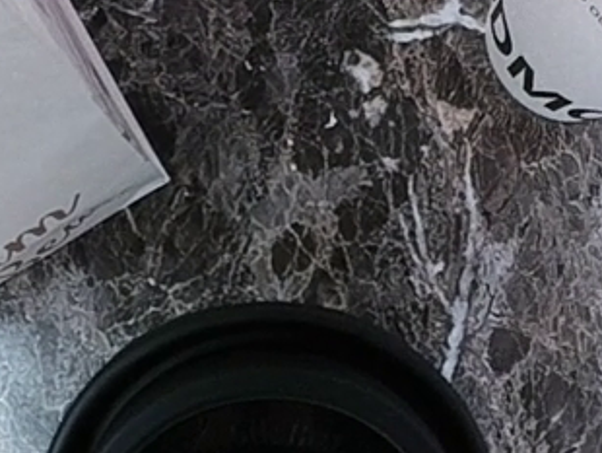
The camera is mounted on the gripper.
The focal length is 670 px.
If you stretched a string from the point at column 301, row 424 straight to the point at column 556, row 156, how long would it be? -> about 17.1 cm
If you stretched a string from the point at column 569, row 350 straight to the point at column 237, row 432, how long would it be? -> about 16.6 cm
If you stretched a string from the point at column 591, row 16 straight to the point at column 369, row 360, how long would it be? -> about 10.6 cm
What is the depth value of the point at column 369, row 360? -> about 11.6 cm
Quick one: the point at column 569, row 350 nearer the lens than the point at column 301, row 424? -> no
